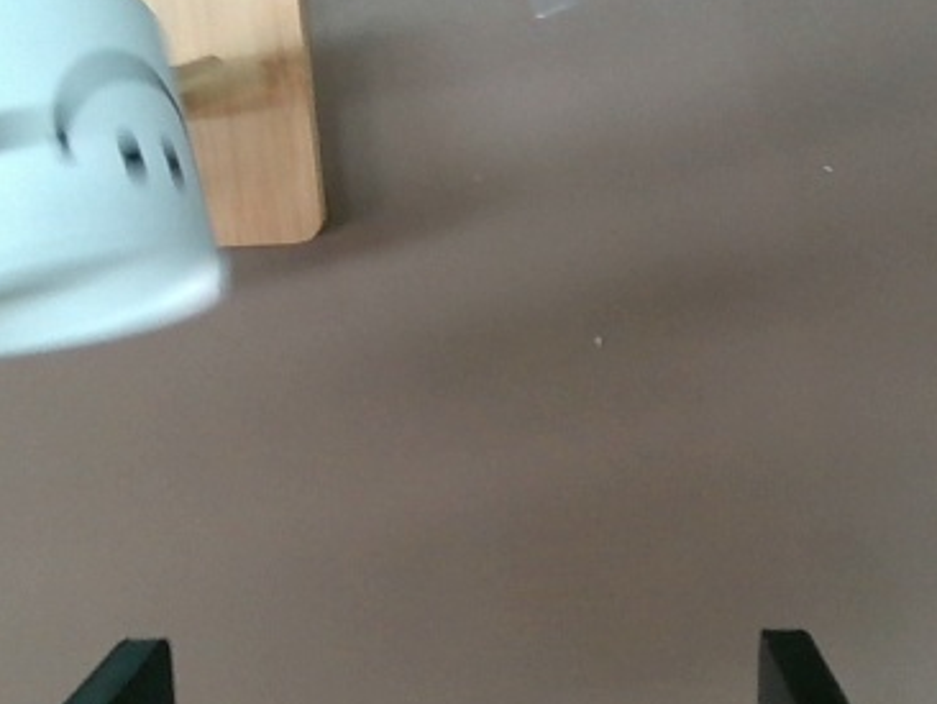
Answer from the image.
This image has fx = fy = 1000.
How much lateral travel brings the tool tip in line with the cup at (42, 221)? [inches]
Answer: About 3.8 in left, I think.
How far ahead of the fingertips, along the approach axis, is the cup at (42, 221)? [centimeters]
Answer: Roughly 5.5 cm.
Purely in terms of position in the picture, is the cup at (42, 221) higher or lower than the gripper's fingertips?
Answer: In the picture, the cup at (42, 221) appears higher than the gripper's fingertips.
